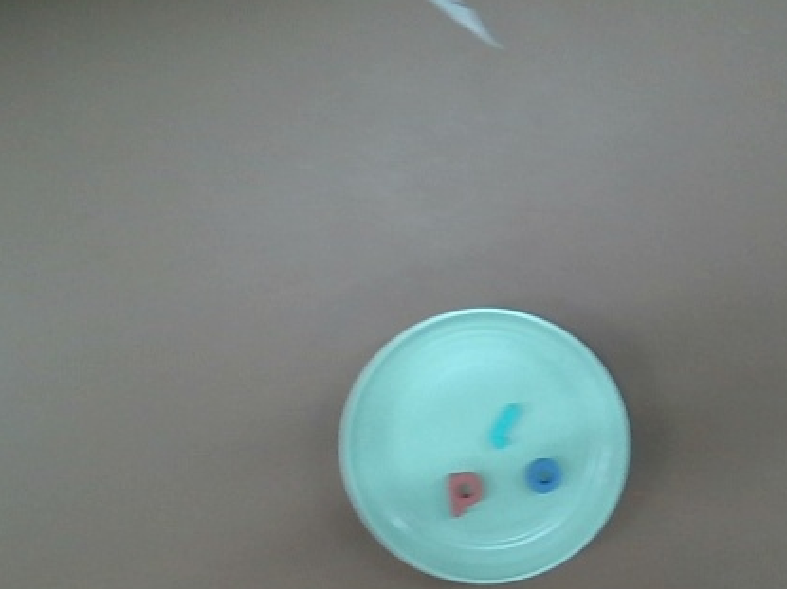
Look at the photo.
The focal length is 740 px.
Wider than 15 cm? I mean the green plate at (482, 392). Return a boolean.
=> true
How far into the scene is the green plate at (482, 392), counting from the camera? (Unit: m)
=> ~0.523 m
